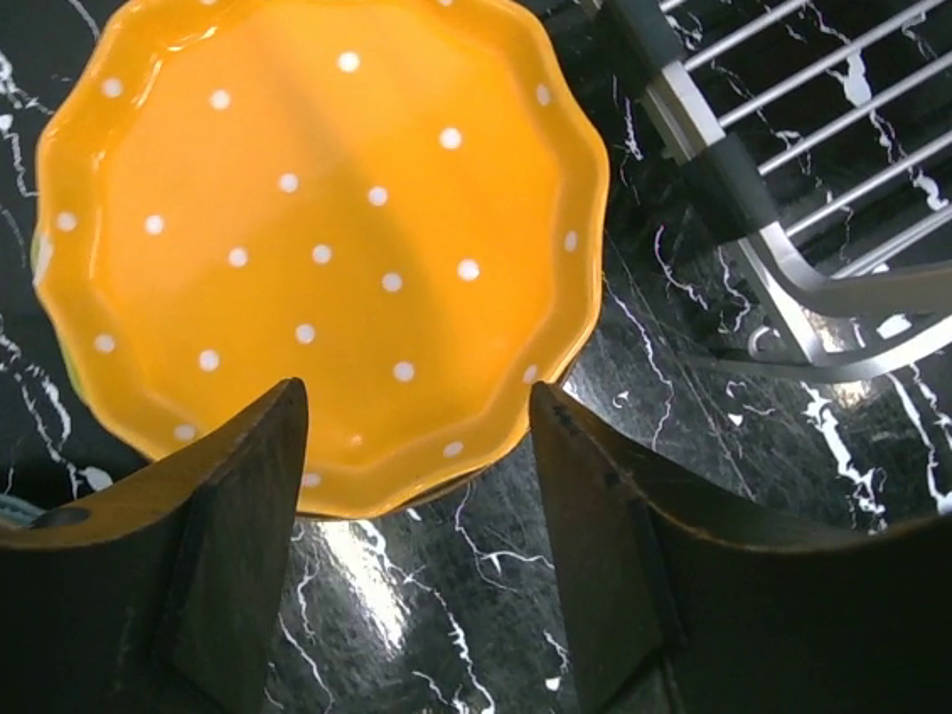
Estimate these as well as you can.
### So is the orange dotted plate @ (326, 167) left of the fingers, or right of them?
Left.

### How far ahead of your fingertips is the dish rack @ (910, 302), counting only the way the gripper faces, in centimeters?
2 centimeters.

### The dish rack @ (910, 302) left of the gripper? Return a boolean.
False

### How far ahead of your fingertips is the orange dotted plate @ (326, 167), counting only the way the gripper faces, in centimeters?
11 centimeters.

